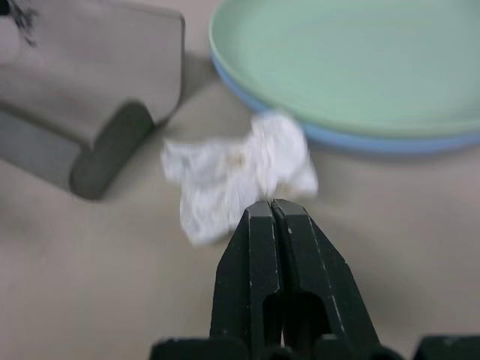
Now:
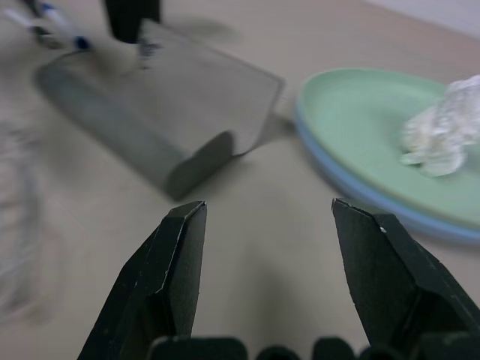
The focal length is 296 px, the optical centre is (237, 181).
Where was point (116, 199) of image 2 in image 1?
[31, 216]
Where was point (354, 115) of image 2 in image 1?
[289, 30]
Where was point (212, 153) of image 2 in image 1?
[121, 131]
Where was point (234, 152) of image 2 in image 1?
[154, 119]
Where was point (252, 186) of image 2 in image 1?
hidden
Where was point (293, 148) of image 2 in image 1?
[225, 92]
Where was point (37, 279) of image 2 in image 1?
out of view
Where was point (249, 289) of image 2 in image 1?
[194, 278]
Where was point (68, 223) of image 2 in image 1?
out of view
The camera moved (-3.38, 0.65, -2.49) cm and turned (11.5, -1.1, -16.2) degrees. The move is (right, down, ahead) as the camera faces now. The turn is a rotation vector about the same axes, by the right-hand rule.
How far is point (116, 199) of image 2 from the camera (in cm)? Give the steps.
Match in image 1: (31, 216)
Lens distortion: small
With the camera's turn undone = (31, 216) rotated by (-11.5, 1.1, 16.2) degrees = (24, 217)
Shift in x = 24 - 116 = -92 px
Pixels from centre = 24 - 237 = -213 px
Depth = (focal length * move right - pixels from centre * move ahead) / shift = (296 * (-3.38) - (-213) * (-2.49)) / (-92) = (-1000.48 - 530.37) / (-92) = -1530.85 / (-92) = 16.6 cm
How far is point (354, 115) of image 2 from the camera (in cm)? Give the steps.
Match in image 1: (289, 30)
Lens distortion: small
With the camera's turn undone = (289, 30) rotated by (-11.5, 1.1, 16.2) degrees = (320, 117)
Shift in x = 320 - 354 = -34 px
Pixels from centre = 320 - 237 = 83 px
Depth = (focal length * move right - pixels from centre * move ahead) / shift = (296 * (-3.38) - 83 * (-2.49)) / (-34) = (-1000.48 - (-206.67)) / (-34) = -793.81 / (-34) = 23.3 cm
